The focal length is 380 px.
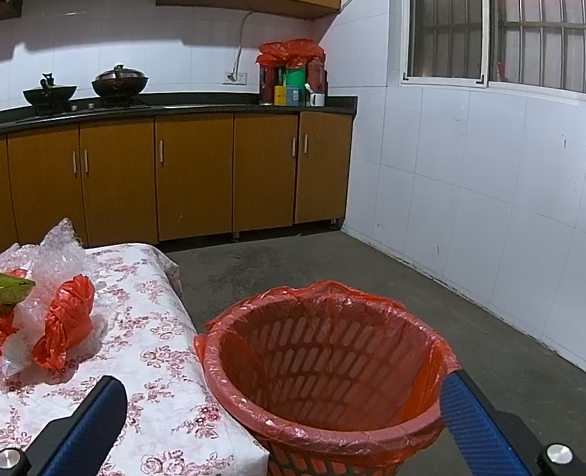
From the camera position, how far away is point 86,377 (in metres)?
0.318

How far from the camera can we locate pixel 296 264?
1.888 metres

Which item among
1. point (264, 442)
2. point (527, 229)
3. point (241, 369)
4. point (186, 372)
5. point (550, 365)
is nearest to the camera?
point (264, 442)

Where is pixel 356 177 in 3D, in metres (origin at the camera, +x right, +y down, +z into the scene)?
(0.386, -0.371, 2.261)

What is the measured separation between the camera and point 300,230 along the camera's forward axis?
7.895 feet

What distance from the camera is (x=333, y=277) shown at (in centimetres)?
177.1

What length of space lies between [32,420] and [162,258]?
489mm

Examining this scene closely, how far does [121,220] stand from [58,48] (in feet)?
3.902

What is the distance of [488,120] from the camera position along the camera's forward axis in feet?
4.614

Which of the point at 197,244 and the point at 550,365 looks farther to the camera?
the point at 197,244

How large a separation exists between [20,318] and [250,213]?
179.7 cm

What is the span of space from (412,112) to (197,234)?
130.7 cm

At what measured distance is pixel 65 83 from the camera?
1.821 metres

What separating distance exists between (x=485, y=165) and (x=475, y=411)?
1.619 meters

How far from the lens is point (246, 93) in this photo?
7.888 ft

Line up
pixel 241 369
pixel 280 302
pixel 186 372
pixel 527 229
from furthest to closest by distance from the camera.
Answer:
1. pixel 527 229
2. pixel 280 302
3. pixel 241 369
4. pixel 186 372

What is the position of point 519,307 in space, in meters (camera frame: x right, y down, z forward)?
(0.952, 0.272, 1.354)

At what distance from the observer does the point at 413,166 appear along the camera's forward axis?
1.837 m

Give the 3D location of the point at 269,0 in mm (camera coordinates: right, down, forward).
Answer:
(-138, -1487, 2016)

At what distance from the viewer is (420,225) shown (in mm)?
1841

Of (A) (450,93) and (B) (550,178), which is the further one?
(A) (450,93)

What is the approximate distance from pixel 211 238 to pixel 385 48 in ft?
4.818
